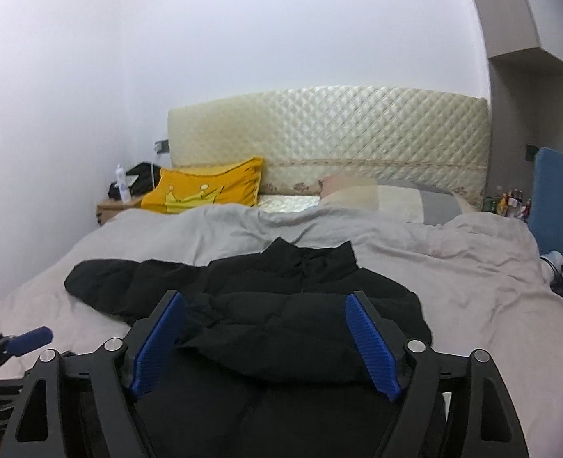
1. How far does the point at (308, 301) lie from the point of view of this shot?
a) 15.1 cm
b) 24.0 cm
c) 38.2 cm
c
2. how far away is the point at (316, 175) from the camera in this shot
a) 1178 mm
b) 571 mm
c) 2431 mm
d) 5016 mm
a
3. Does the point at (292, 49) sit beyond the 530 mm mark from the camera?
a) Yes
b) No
a
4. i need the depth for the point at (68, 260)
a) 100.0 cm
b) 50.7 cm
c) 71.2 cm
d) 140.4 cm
c
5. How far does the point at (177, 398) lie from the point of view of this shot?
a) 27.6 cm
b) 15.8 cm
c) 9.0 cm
a
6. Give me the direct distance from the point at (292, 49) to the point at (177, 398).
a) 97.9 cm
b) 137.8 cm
b
